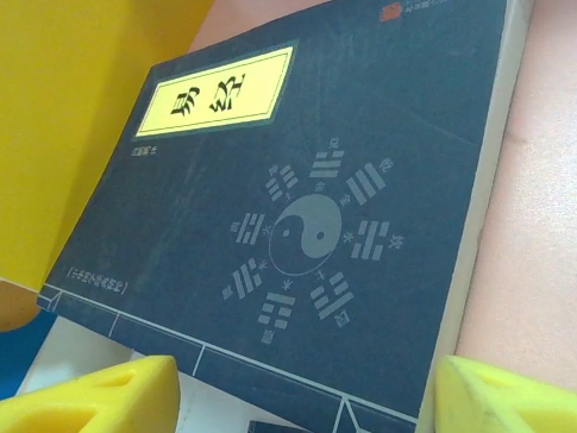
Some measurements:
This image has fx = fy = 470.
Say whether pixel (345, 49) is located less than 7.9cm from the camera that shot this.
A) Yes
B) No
B
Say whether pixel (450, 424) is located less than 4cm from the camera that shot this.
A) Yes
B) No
B
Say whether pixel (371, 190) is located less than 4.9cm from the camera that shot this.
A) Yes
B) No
B
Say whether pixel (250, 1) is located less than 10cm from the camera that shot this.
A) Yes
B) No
B
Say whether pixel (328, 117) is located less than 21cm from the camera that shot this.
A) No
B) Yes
B
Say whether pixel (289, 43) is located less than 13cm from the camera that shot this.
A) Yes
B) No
B
